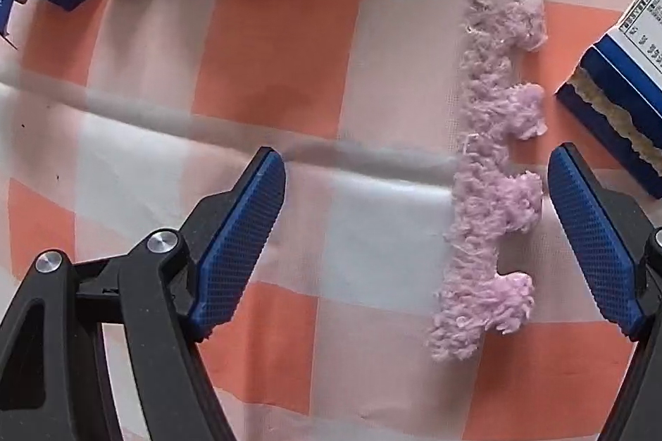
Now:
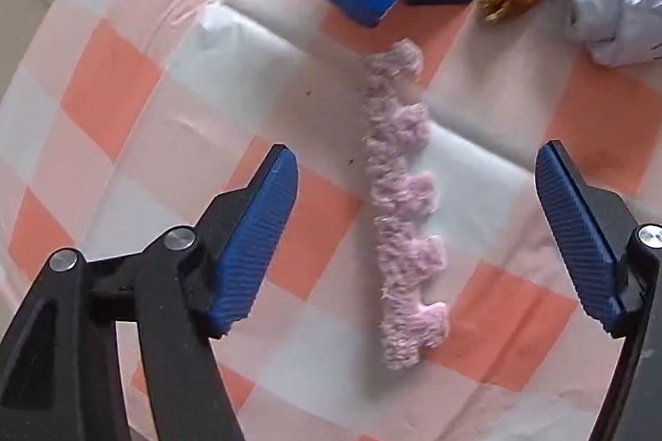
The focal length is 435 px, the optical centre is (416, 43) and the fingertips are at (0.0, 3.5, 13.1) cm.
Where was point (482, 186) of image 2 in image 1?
[147, 170]
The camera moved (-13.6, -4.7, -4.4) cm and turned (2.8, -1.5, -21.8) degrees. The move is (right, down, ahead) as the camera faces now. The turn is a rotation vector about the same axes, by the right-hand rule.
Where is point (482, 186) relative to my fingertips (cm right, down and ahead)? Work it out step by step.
In image 1: (147, 170)
Lens distortion: too large to triangulate
Depth by eye ≈ 18.0 cm
Right of the camera ≈ 2.8 cm
Down from the camera ≈ 6.2 cm
From the fingertips = (right, down, depth) - fingertips = (2.8, 6.2, 18.0) - (0.0, 3.5, 13.1) = (2.8, 2.7, 4.9) cm
If I closed now, would that point be between the fingertips? no
